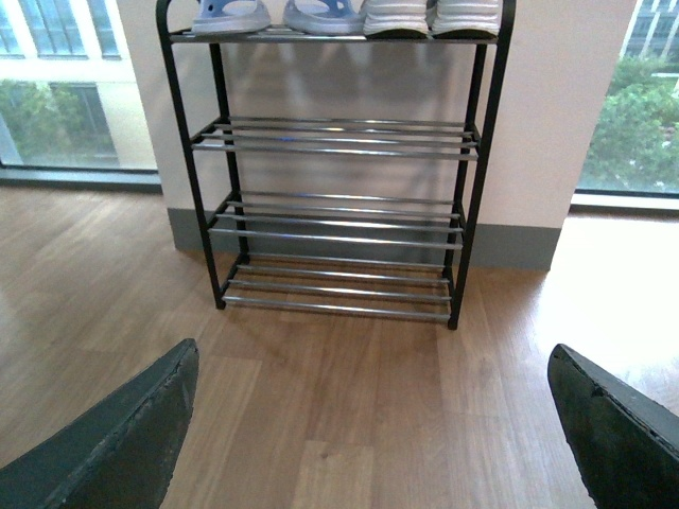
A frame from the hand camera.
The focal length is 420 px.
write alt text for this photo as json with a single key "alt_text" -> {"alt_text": "a black and silver metal rack with footwear on its top shelf, standing on a wood floor against a white wall between windows, with dark gripper fingers in the foreground"}
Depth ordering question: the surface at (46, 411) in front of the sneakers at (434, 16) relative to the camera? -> No.
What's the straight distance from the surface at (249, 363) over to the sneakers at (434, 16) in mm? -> Approx. 623 mm.
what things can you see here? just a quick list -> shoe rack, white and blue shoes, windows, greenery outside, wood floor, white wall, gripper fingers
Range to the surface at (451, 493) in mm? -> Approx. 568 mm.
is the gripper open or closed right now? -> wide open
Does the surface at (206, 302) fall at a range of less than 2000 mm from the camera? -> Yes.
